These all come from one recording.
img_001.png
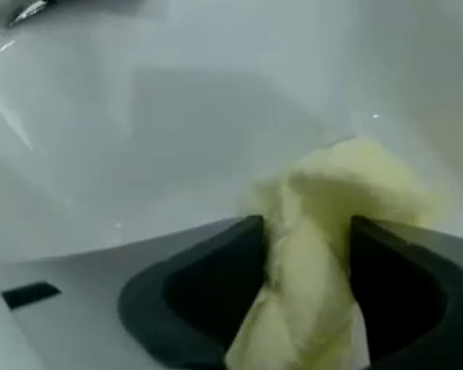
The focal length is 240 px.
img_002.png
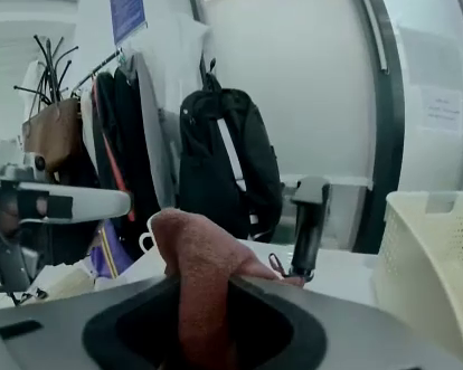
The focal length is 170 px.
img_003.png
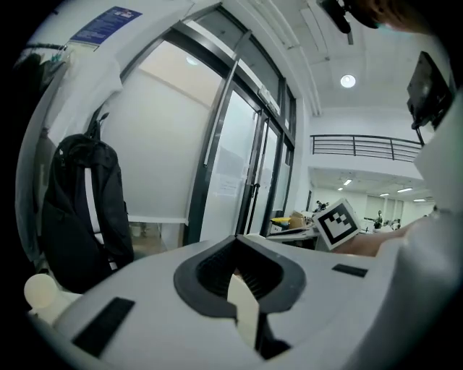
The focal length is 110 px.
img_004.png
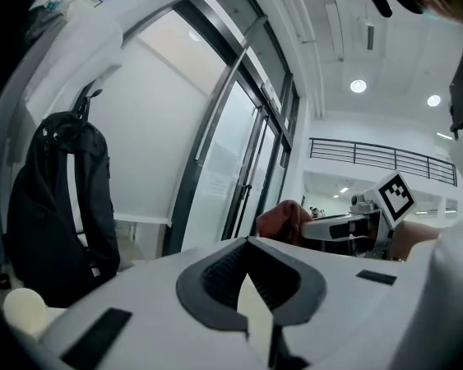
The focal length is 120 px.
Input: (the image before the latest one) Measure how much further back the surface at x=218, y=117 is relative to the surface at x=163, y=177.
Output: The depth of the surface at x=218, y=117 exceeds that of the surface at x=163, y=177 by 19.6 cm.
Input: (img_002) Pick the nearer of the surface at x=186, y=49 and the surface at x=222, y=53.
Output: When the surface at x=186, y=49 and the surface at x=222, y=53 are compared by distance to the camera, the closer is the surface at x=186, y=49.
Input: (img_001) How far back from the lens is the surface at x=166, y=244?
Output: The image puts the surface at x=166, y=244 at a depth of 8.3 cm.
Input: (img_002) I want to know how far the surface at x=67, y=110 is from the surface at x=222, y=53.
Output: The surface at x=222, y=53 lies at a distance from the surface at x=67, y=110 of about 92.3 cm.
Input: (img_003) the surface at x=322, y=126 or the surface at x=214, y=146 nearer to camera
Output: Between the surface at x=322, y=126 and the surface at x=214, y=146, the one closer to the camera is the surface at x=214, y=146.
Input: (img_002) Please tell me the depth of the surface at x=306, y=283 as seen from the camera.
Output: The distance between the camera and the surface at x=306, y=283 comes out to 26.1 cm.
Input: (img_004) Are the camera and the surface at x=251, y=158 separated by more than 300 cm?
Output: No
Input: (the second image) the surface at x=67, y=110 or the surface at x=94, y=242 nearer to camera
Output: Of the surface at x=67, y=110 and the surface at x=94, y=242, the one in front from the camera's view is the surface at x=94, y=242.
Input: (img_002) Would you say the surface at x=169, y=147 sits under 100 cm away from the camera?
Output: Yes
